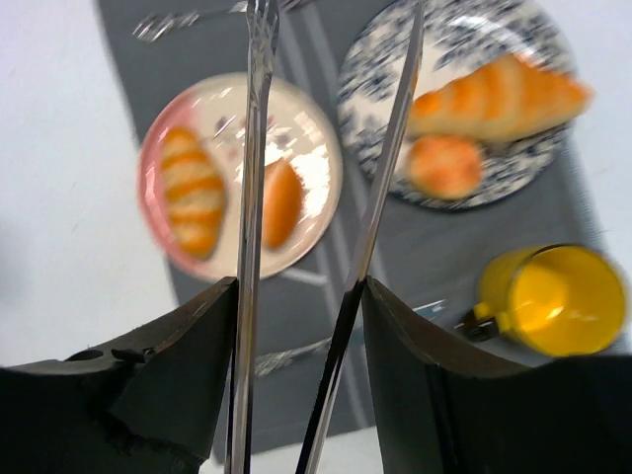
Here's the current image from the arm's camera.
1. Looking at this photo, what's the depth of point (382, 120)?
It's about 0.386 meters away.
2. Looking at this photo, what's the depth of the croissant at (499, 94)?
It's about 0.314 meters away.
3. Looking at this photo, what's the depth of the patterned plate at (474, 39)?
It's about 0.377 meters away.
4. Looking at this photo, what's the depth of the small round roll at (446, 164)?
It's about 0.337 meters away.
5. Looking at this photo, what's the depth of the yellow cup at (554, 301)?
It's about 0.366 meters away.
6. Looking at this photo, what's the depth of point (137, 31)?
It's about 0.416 meters away.
